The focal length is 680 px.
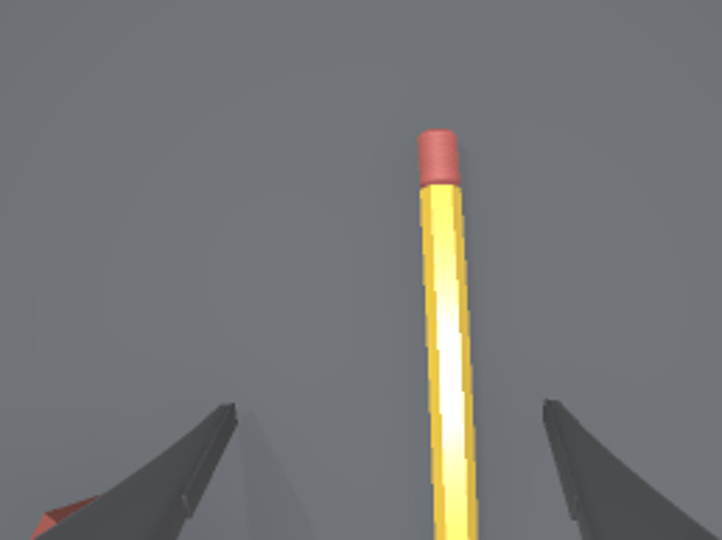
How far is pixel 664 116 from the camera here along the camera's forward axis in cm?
14.4

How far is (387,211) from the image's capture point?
14.7 cm

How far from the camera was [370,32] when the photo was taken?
0.505ft

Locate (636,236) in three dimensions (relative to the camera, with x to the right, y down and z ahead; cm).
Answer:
(6.1, -0.7, 14.1)

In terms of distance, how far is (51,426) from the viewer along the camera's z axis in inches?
5.78

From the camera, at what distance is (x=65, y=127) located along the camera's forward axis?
0.518 ft

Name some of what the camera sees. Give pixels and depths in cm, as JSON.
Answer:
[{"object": "pencil", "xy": [449, 407], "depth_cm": 13.2}]

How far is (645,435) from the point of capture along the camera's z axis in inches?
5.30

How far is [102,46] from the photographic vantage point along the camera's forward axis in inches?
6.31

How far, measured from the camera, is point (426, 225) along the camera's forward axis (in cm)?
14.0
